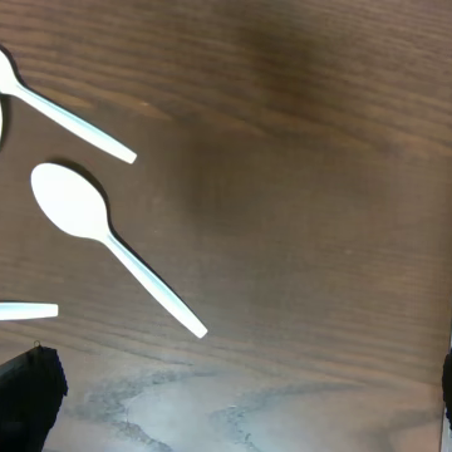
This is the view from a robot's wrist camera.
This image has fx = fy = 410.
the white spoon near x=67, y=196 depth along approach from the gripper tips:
20.6 centimetres
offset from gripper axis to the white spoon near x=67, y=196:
13.2 centimetres to the left, 3.9 centimetres down
